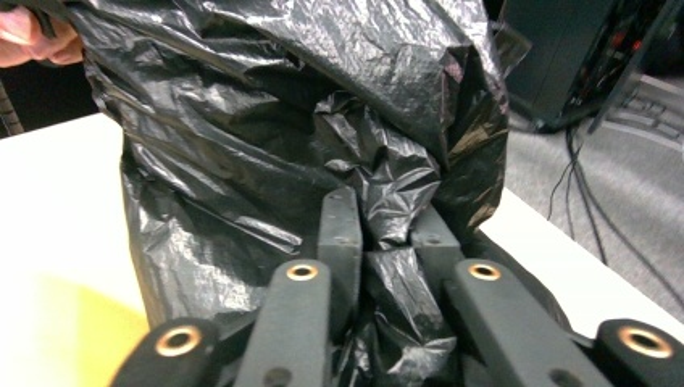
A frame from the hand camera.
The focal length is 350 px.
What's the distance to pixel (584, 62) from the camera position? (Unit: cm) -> Close to 146.2 centimeters.
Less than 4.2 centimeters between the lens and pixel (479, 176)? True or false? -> False
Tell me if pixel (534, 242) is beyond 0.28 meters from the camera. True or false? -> True
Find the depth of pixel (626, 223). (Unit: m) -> It's roughly 1.301 meters from the lens.
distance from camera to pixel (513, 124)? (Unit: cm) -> About 171.6 centimeters.
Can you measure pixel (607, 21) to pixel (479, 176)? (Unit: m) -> Close to 1.756 meters.
